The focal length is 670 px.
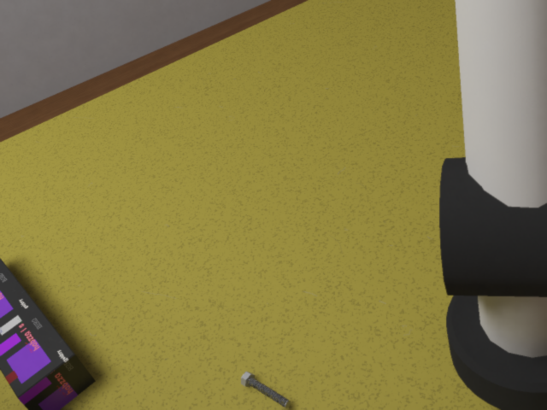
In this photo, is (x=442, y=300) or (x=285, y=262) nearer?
(x=442, y=300)

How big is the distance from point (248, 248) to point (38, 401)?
206mm

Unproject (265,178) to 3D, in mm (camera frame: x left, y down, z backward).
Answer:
(8, -26, -653)

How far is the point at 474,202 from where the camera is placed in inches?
13.50

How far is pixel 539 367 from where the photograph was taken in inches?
15.40

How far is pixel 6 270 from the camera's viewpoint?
593mm

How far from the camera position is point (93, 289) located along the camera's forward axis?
23.59 inches

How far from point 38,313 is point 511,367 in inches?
14.16

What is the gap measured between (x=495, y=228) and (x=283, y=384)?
0.674ft

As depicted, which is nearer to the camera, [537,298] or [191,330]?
[537,298]

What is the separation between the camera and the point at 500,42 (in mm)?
306

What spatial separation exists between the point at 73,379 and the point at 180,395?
0.279 ft

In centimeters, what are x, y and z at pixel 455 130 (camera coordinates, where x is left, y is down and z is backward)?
(-17.1, -7.0, -63.0)

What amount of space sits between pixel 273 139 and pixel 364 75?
5.26 inches

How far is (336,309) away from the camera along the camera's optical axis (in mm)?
509

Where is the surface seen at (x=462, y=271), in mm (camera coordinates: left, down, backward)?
(-99, 35, -349)

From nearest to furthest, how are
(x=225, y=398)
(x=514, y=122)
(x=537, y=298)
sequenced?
(x=514, y=122) → (x=537, y=298) → (x=225, y=398)

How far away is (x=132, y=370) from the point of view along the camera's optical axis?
518 mm

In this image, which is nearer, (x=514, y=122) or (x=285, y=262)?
(x=514, y=122)

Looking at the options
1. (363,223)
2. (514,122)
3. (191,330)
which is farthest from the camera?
(363,223)

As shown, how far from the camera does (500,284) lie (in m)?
0.35

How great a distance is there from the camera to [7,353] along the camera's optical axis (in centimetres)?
51.5

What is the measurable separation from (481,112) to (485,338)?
0.16m
